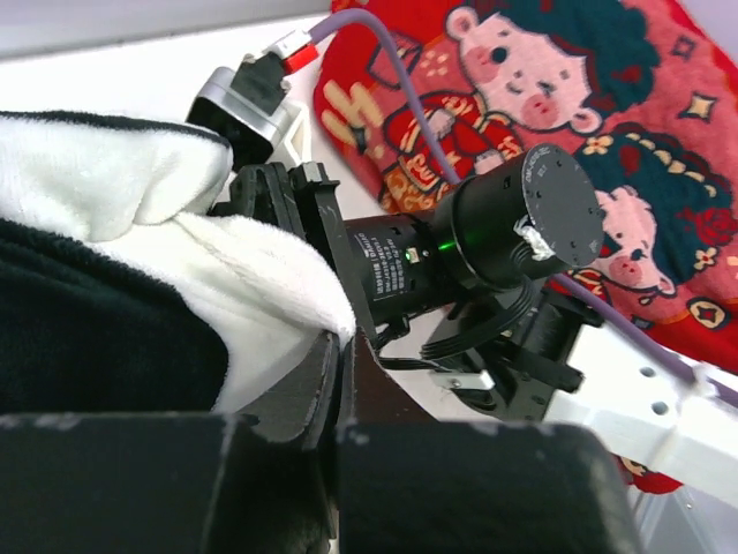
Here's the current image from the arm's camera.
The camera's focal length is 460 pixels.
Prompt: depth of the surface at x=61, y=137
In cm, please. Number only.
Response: 12.9

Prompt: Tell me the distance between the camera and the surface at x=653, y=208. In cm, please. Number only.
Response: 40.1

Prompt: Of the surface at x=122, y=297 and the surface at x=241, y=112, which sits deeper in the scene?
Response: surface at x=241, y=112

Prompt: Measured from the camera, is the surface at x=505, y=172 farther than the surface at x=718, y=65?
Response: No

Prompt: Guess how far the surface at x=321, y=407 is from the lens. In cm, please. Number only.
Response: 8.0

